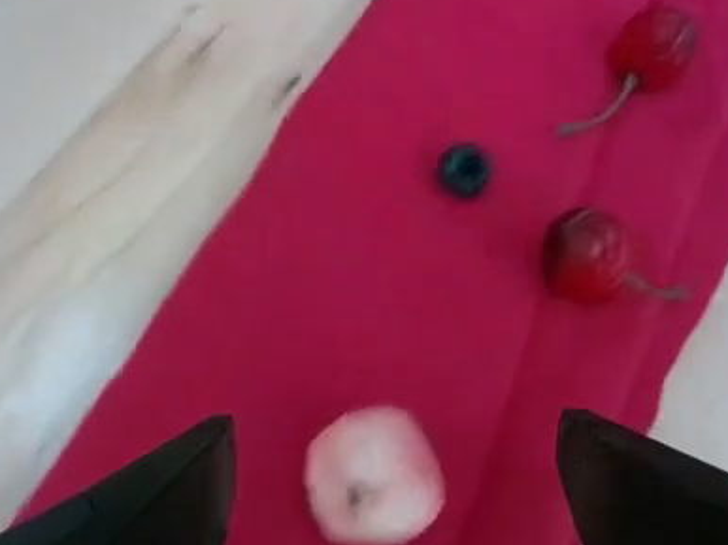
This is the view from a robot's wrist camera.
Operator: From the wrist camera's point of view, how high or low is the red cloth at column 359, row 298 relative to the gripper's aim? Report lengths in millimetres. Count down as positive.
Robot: -8
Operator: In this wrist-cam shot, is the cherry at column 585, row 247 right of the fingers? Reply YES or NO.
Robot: YES
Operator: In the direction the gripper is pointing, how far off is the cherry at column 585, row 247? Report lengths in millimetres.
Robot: 64
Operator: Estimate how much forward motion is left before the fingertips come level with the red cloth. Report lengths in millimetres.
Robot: 59
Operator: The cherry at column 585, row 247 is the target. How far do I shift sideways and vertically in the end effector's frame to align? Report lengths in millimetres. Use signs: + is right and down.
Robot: 55, -21
